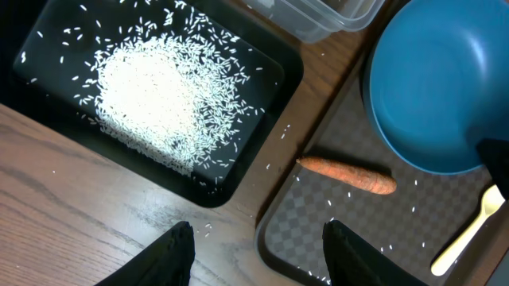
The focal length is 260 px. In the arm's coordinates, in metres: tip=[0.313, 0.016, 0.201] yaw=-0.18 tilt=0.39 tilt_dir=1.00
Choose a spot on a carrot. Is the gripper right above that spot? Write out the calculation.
Carrot: at (364, 179)
Where the gripper would land: (227, 155)
Offset right in the image ≈ 0.157 m
Offset up in the image ≈ -0.025 m
Image right, in the arm's axes = (cos(yaw), sin(yaw)) = (cos(-0.18), sin(-0.18)) = (0.984, -0.179)
Image up, in the arm's axes = (-sin(yaw), cos(yaw)) = (0.179, 0.984)
Move = offset right × image right + offset up × image up = 0.157 × (0.984, -0.179) + (-0.025) × (0.179, 0.984) = (0.150, -0.053) m
Target = tip + move = (0.313, 0.016) + (0.150, -0.053) = (0.463, -0.037) m
Distance to move = √(0.150² + (-0.053)²) = 0.159 m
Lined up (within 0.02 m)? 0.159 ≥ 0.02, so no
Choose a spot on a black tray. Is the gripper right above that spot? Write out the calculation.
Black tray: at (52, 110)
Where the gripper would land: (227, 155)
Offset right in the image ≈ -0.183 m
Offset up in the image ≈ 0.051 m
Image right, in the arm's axes = (cos(yaw), sin(yaw)) = (cos(-0.18), sin(-0.18)) = (0.984, -0.179)
Image up, in the arm's axes = (-sin(yaw), cos(yaw)) = (0.179, 0.984)
Move = offset right × image right + offset up × image up = -0.183 × (0.984, -0.179) + 0.051 × (0.179, 0.984) = (-0.171, 0.083) m
Target = tip + move = (0.313, 0.016) + (-0.171, 0.083) = (0.142, 0.099) m
Distance to move = √((-0.171)² + 0.083²) = 0.190 m
Lined up (within 0.02 m)? 0.190 ≥ 0.02, so no
